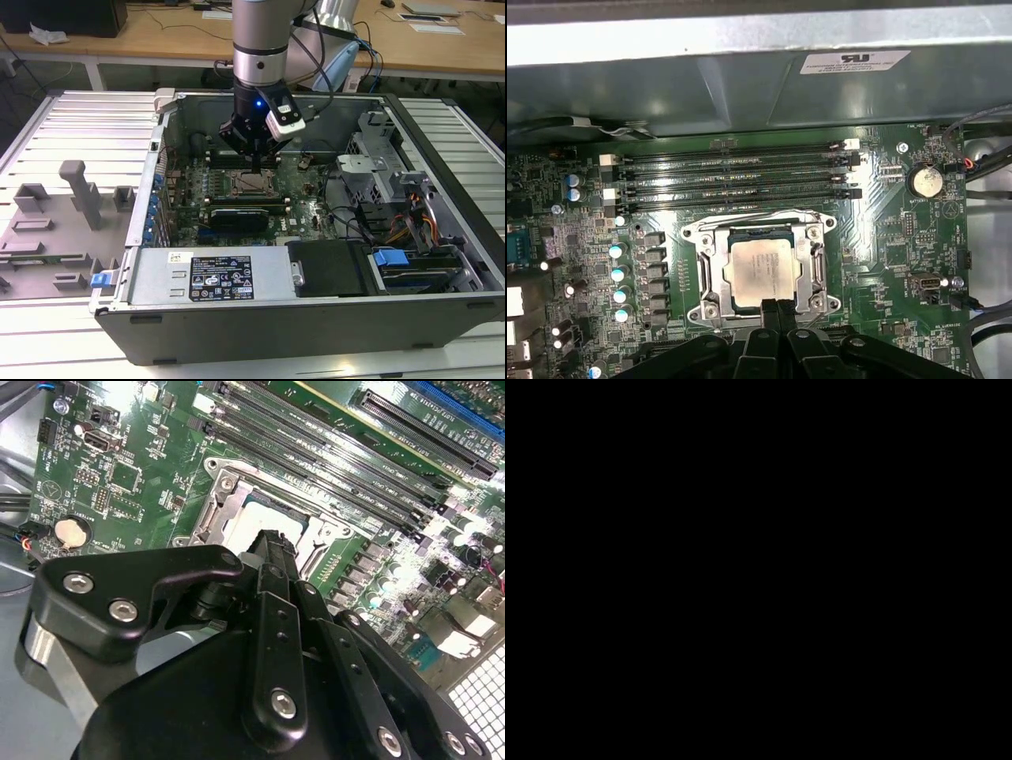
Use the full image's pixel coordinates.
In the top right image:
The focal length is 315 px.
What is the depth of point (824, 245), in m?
0.206
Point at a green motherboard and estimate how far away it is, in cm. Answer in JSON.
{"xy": [886, 237], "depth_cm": 21.1}
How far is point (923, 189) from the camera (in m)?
0.205
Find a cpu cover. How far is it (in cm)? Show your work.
Pixel: (811, 272)
Endpoints: (698, 273), (825, 263)
Size in the image = √((825 − 698)² + (273 − 263)²) = 127 px
Physical size ≈ 8.2 cm
Distance from the camera = focal length × physical size / size in the image = 315 × 8.2 / 127 = 20.3 cm
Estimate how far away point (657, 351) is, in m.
0.203
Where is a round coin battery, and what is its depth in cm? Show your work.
Pixel: (925, 181)
Endpoints: (908, 182), (942, 182)
Size in the image = 942 − 908 = 34 px
Physical size ≈ 2.3 cm
Distance from the camera = focal length × physical size / size in the image = 315 × 2.3 / 34 = 21.3 cm
